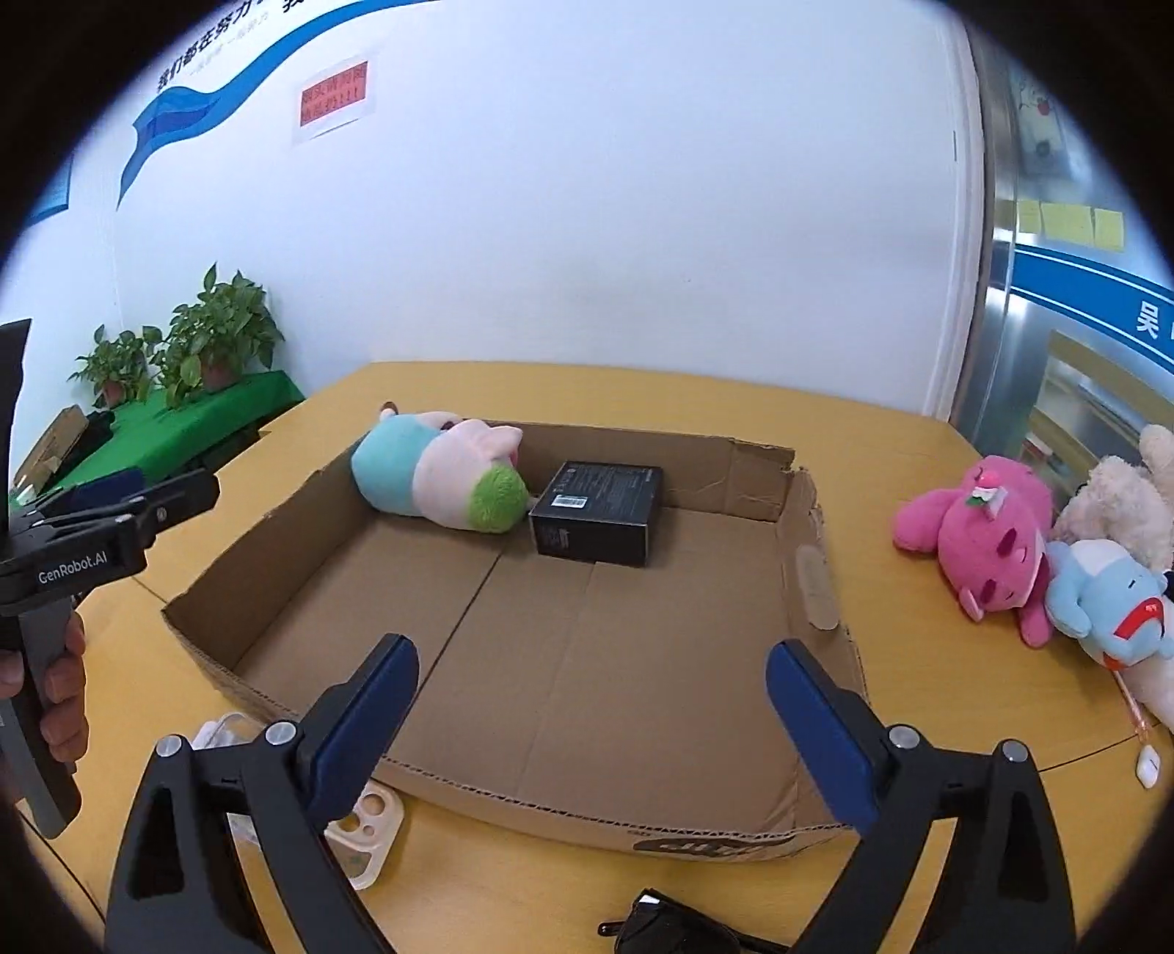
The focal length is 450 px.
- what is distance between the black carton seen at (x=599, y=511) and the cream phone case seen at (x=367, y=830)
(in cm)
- Roughly 29.5 cm.
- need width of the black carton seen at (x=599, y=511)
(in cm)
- My estimate is 10.4 cm.
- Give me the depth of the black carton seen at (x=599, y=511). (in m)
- 0.375 m or so.
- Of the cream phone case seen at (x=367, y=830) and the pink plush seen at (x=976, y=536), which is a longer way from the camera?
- The more distant is the pink plush.
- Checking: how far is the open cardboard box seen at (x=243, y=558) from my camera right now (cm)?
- Approximately 28.3 cm.
